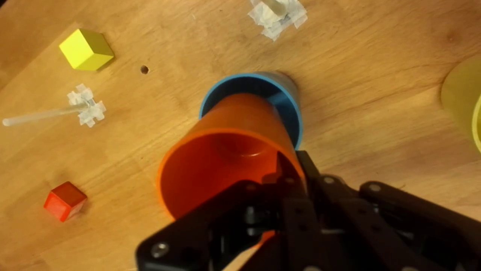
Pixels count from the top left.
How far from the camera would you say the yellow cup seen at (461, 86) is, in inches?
about 7.4 in
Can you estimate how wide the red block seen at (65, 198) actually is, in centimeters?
about 4.6 cm
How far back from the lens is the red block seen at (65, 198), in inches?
about 14.7 in
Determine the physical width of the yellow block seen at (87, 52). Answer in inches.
about 1.7 in
